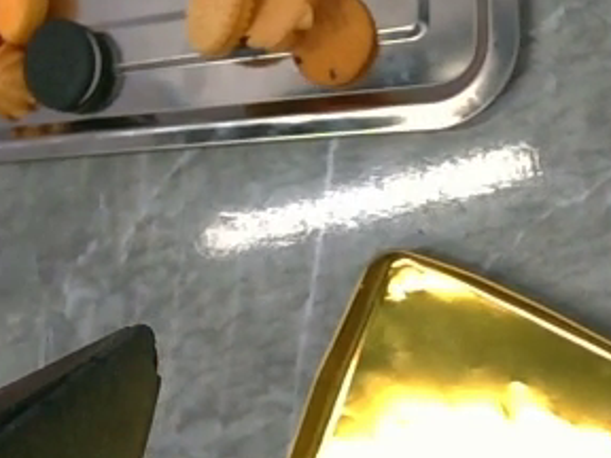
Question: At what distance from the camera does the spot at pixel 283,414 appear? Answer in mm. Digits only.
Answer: 404

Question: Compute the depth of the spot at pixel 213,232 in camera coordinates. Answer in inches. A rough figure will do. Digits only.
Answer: 16

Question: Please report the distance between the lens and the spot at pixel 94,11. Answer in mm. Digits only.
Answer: 448

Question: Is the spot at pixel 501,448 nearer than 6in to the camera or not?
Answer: No.

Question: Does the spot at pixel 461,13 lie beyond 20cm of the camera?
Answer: Yes.

